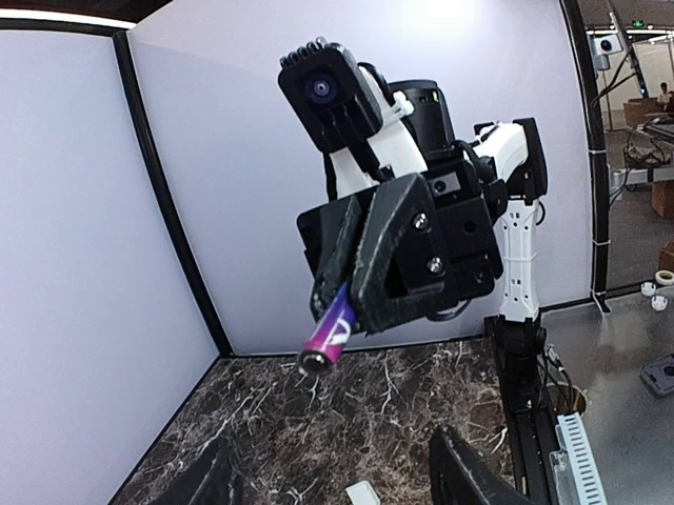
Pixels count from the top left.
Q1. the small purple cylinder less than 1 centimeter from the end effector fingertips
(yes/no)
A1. No

